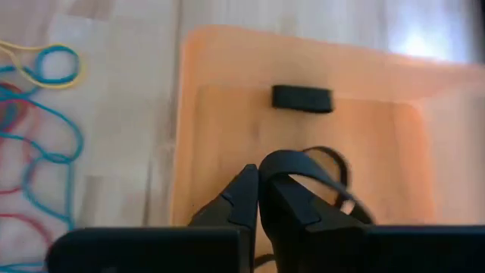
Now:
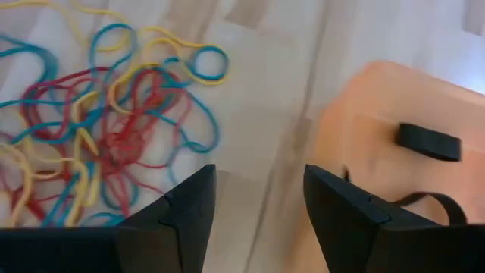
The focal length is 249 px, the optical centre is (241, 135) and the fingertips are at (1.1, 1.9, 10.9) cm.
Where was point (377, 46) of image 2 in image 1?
[241, 16]
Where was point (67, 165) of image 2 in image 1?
out of view
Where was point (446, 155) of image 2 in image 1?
[318, 108]
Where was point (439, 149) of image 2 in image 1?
[309, 104]
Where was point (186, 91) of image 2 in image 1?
[32, 100]
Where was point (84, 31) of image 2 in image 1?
out of view
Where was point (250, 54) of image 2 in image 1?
[103, 46]
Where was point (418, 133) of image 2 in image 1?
[287, 92]
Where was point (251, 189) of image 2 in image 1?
[130, 187]
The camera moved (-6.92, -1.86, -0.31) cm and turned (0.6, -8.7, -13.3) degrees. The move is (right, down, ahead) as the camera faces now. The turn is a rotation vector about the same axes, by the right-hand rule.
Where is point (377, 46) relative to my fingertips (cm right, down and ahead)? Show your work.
In image 1: (241, 16)
Lens distortion: small
Corrected for the turn = (241, 16) rotated by (-0.6, 8.7, 13.3) degrees = (306, 24)
Parallax in x = 306 - 377 = -71 px
Pixels from centre = 306 - 241 = 65 px
Depth = (focal length * move right - pixels from centre * move ahead) / parallax = (249 * (-6.92) - 65 * (-0.31)) / (-71) = (-1723.08 - (-20.15)) / (-71) = -1702.93 / (-71) = 24.0 cm
Right of the camera ≈ 13.4 cm
Down from the camera ≈ -8.6 cm
From the fingertips = (right, down, depth) - fingertips = (13.4, -8.6, 24.0) - (1.1, 1.9, 10.9) = (12.3, -10.5, 13.1) cm
Between the fingers? no
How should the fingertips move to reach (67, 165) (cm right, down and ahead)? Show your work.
In image 1: out of view, so can't triangulate
Depth ≈ 18.1 cm
Right of the camera ≈ -12.8 cm
Down from the camera ≈ 2.2 cm
From the fingertips = (right, down, depth) - fingertips = (-12.8, 2.2, 18.1) - (1.1, 1.9, 10.9) = (-13.9, 0.3, 7.2) cm
Between the fingers? no
